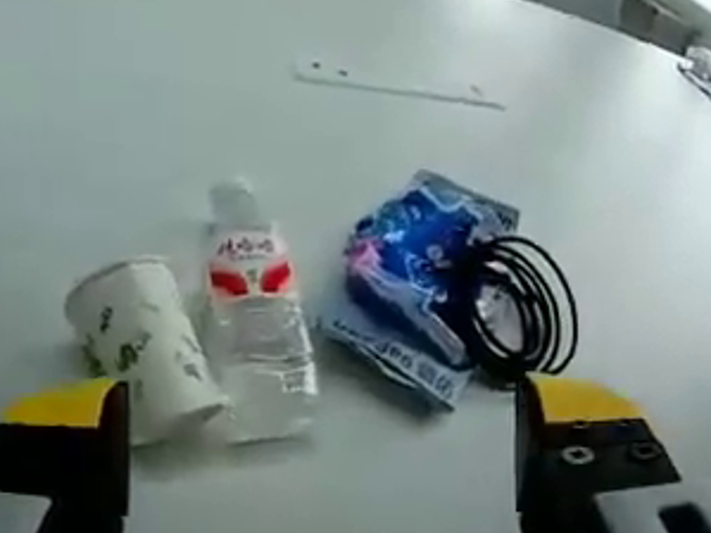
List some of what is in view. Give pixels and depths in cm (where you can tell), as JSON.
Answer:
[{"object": "blue packet", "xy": [414, 279], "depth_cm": 34.3}, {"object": "coiled black cable", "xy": [517, 305]}, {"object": "paper cup", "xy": [141, 343], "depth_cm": 22.3}, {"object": "white table", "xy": [262, 48], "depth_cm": 56.5}, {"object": "clear water bottle", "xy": [253, 324]}]

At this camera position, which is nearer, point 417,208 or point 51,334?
point 51,334

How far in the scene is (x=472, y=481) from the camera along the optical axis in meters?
0.288

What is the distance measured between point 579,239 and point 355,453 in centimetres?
32.9

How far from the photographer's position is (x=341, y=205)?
41.8 centimetres

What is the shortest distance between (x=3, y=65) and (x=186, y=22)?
24.8 cm

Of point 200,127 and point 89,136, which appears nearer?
point 89,136

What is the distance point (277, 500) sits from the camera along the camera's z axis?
0.827ft

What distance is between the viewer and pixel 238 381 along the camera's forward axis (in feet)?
0.858

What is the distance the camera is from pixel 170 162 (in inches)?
15.42

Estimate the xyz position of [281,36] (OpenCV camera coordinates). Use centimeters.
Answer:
(-9.5, -29.5, 59.6)

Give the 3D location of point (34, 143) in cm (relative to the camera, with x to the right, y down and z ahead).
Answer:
(-27.4, -9.3, 35.6)

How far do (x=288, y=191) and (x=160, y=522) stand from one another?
27.8 centimetres

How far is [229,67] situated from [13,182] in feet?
0.926

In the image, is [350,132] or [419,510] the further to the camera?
[350,132]

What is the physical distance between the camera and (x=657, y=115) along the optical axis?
841 mm

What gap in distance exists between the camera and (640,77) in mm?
984

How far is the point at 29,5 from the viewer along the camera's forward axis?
1.626 ft
